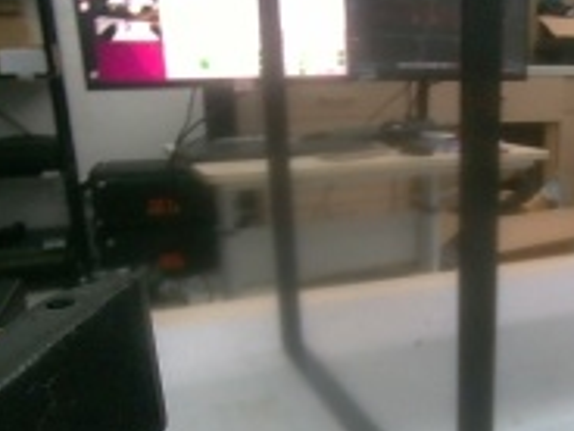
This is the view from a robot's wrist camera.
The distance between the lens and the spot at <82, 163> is 3083 mm.
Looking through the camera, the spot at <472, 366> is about 179 mm away.
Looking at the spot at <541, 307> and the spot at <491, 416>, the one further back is the spot at <541, 307>.
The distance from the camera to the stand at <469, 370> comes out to 180 mm.
